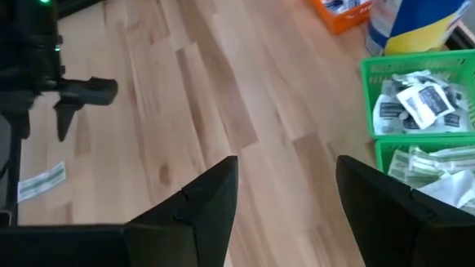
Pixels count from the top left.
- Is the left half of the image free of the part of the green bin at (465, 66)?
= yes
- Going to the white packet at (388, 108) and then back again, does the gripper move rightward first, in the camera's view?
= yes
